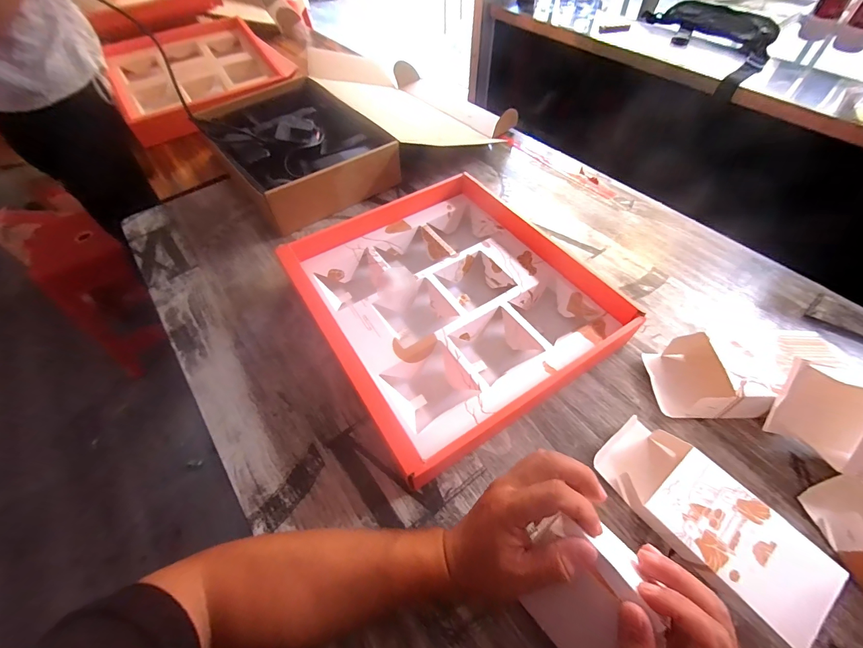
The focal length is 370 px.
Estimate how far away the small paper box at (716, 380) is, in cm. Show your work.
Edges: (653, 393), (776, 393)
True size ≈ 14.5 cm
Apparent size = 776 − 653 = 123 px
Distance from the camera = focal length × true size / apparent size = 370 × 14.5 / 123 = 43.6 cm
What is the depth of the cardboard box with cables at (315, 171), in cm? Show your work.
Edges: (242, 192), (384, 129)
True size ≈ 30.5 cm
Apparent size = √((384 − 242)² + (192 − 129)²) = 155 px
Distance from the camera = focal length × true size / apparent size = 370 × 30.5 / 155 = 72.8 cm
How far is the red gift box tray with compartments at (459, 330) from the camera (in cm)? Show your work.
Edges: (394, 458), (643, 313)
True size ≈ 39.9 cm
Apparent size = √((643 − 394)² + (458 − 313)²) = 288 px
Distance from the camera = focal length × true size / apparent size = 370 × 39.9 / 288 = 51.3 cm
